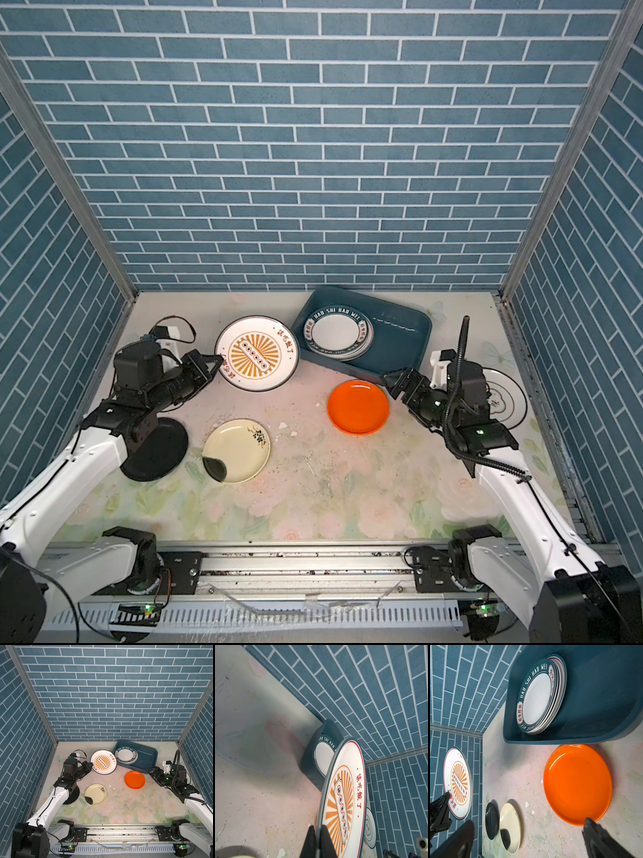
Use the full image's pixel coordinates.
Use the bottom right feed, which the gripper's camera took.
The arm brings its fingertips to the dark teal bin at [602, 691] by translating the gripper 0.144 m right, 0.088 m up and 0.187 m forward.
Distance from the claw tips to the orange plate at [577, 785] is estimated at 0.185 m.
